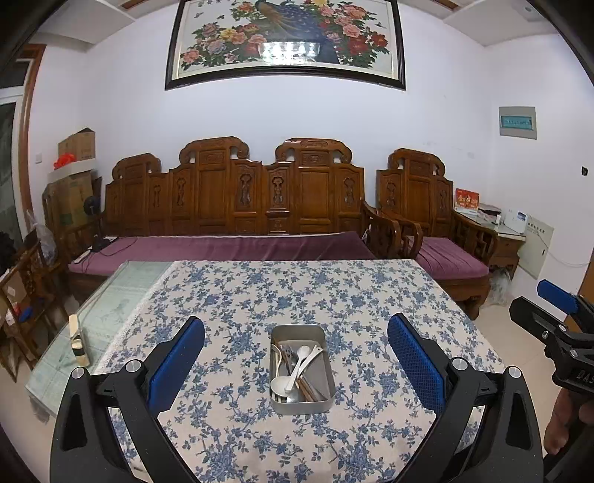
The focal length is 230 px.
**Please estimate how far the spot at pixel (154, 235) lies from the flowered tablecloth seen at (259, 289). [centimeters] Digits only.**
125.5

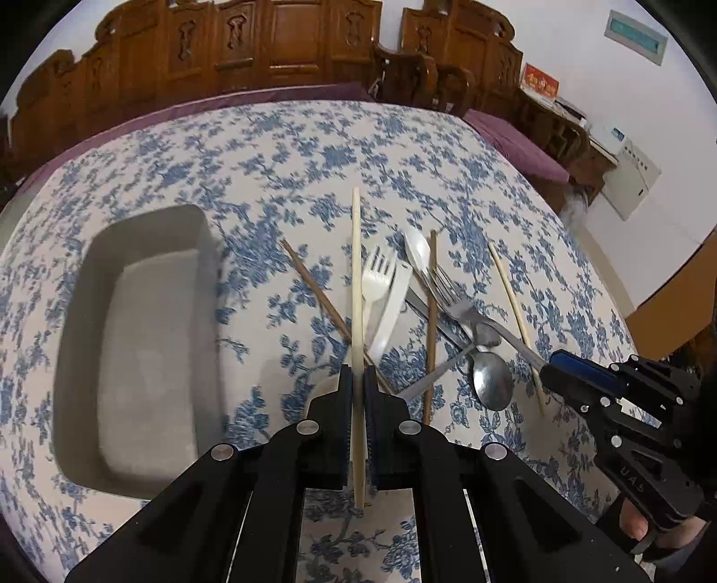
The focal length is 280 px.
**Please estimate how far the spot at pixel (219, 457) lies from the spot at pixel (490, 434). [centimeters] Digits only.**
19.0

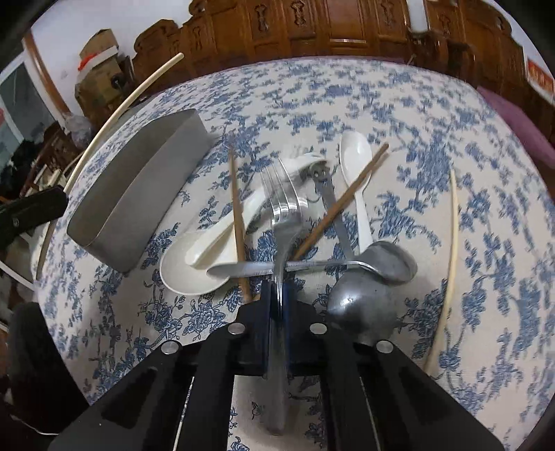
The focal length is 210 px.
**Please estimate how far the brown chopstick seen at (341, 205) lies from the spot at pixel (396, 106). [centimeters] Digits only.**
21.9

